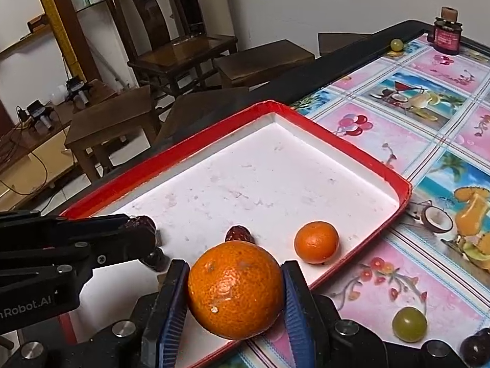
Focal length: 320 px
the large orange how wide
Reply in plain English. Looks like 4 cm.
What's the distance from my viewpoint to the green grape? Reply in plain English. It's roughly 17 cm from the lens.
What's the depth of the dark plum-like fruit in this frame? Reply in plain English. The depth is 14 cm.
